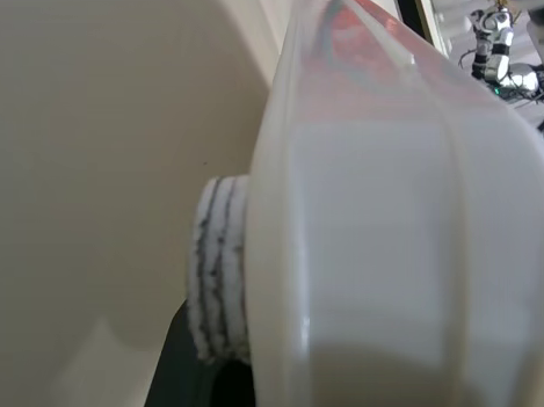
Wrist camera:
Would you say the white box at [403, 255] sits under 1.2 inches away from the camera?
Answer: No
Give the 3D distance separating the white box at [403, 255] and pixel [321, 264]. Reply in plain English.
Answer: Best guess: 0.4 inches.
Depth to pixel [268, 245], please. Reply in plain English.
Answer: That's 2.3 inches.
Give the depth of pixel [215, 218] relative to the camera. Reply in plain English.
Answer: Pixel [215, 218] sits about 2.5 inches away.
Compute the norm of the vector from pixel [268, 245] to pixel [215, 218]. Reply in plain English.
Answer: 0.4 inches or so.
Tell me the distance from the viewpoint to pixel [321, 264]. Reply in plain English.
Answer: Maybe 2.2 inches.
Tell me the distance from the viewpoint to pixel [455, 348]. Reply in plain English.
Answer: About 2.2 inches.
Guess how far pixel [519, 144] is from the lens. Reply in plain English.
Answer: Approximately 2.4 inches.
